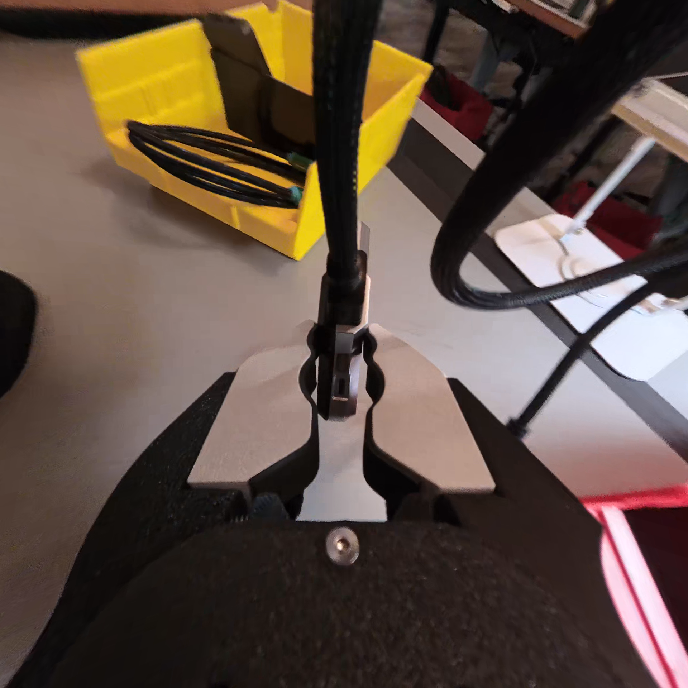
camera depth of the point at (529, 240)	378 mm
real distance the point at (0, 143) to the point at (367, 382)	475 mm
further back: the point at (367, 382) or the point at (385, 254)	the point at (385, 254)
